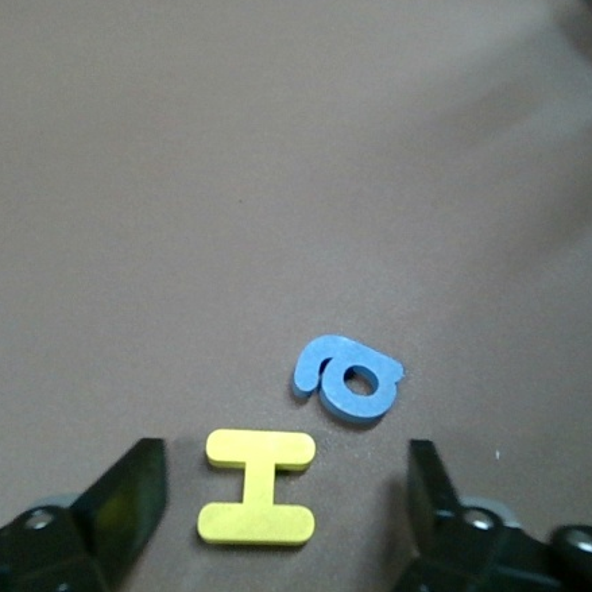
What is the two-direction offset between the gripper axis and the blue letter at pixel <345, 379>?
It's 1.9 cm right and 2.7 cm up in the gripper's frame.
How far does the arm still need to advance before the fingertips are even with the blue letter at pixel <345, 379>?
Something like 1.1 cm.
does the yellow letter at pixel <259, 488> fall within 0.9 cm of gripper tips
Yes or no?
no
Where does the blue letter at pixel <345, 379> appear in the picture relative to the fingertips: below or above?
In the picture, the blue letter at pixel <345, 379> is above the fingertips.
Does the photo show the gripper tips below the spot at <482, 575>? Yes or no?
No.
